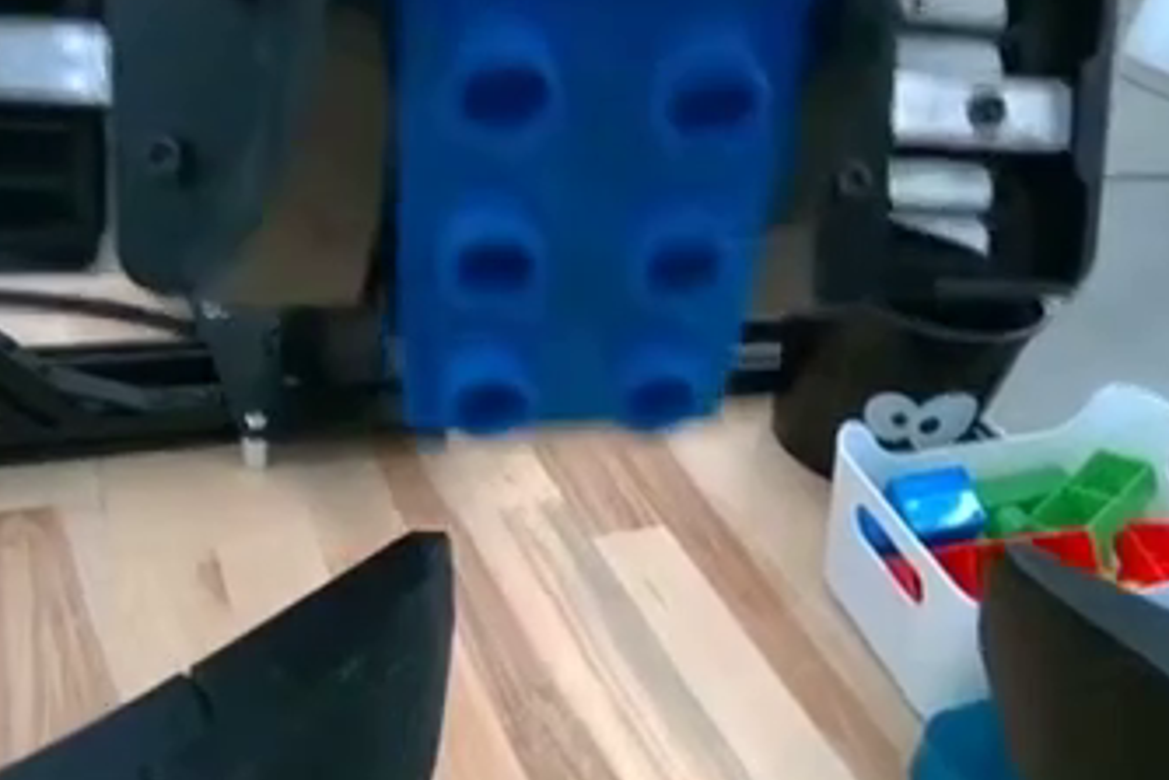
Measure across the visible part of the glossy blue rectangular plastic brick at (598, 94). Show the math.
Actual size ≈ 3.3 cm
Edge pixels: (397, 94), (796, 94)
Size in the image = 796 - 397 = 399 px
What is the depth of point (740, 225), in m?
0.103
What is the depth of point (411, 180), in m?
0.096
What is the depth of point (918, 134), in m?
0.172
